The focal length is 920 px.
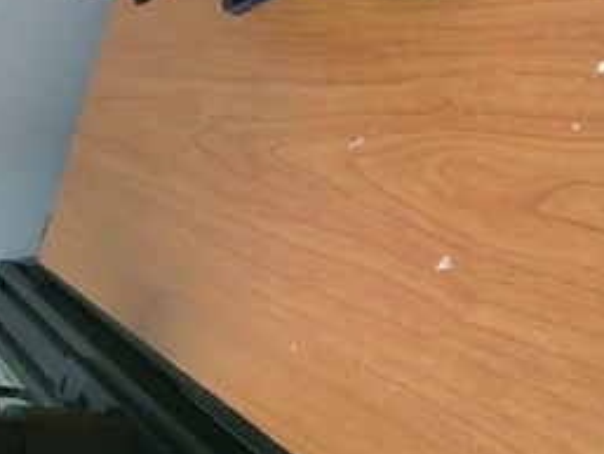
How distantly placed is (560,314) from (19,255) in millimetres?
569

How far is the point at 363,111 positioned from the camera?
1.308ft

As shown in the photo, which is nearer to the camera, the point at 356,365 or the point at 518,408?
the point at 518,408

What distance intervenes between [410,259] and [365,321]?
0.033 metres

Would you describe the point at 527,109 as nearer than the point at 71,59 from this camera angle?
Yes

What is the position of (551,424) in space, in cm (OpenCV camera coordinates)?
(7.7, 6.1, 28.7)

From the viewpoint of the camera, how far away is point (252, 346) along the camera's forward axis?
432 millimetres

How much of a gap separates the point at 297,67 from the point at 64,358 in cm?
26.5

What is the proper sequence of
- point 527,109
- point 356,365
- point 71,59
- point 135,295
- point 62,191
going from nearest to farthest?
point 527,109 < point 356,365 < point 135,295 < point 62,191 < point 71,59

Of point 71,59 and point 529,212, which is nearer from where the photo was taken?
point 529,212

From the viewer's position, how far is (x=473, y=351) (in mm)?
319

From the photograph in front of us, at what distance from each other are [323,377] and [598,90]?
164mm

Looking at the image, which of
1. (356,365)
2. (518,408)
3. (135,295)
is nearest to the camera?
(518,408)

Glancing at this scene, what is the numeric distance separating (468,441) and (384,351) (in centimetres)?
5.6

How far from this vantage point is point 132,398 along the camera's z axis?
1.679 ft

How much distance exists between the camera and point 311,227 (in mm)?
414

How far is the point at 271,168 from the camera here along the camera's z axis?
17.69 inches

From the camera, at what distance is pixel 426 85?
0.366 metres

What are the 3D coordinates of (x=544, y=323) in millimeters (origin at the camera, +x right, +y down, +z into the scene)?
(78, 31, 297)

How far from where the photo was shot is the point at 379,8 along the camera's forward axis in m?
0.404

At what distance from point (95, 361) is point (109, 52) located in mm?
227

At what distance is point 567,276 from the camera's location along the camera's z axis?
0.292 meters

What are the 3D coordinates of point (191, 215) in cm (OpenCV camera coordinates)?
(-6.0, -0.7, 50.8)
